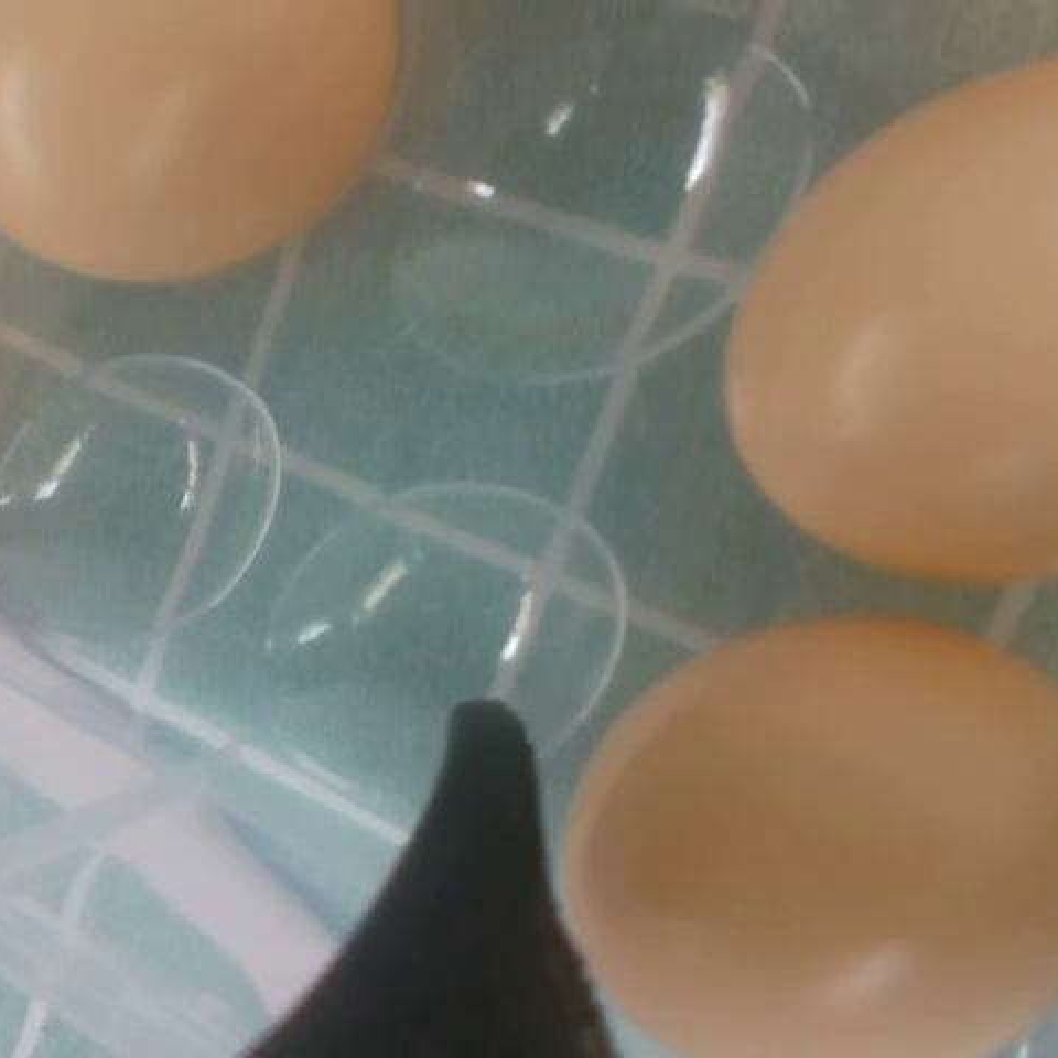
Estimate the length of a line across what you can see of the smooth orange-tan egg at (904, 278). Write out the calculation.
Real span ≈ 3.9 cm
Opposite edges: (904, 120), (904, 569)
Apparent span = 569 - 120 = 449 px
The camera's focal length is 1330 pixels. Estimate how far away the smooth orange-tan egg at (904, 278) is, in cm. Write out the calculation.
Distance = focal length · real span / apparent span = 1330 · 3.9 / 449 = 11.6 cm
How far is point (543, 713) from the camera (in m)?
0.16
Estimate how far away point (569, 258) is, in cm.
15.8
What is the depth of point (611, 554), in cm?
15.9
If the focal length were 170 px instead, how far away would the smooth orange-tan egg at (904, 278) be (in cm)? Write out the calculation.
Distance = focal length · real span / apparent span = 170 · 3.9 / 449 = 1.5 cm
